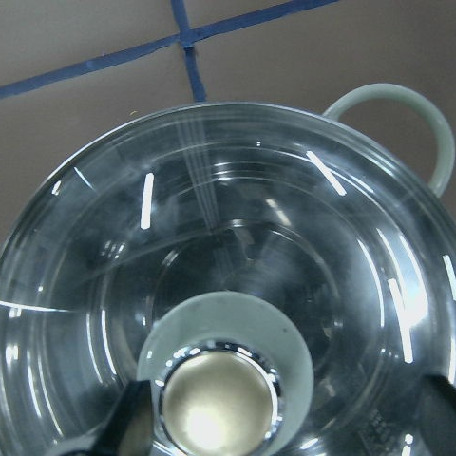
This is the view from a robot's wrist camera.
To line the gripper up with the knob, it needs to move 2.2 cm left.
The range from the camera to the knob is 14.8 cm.
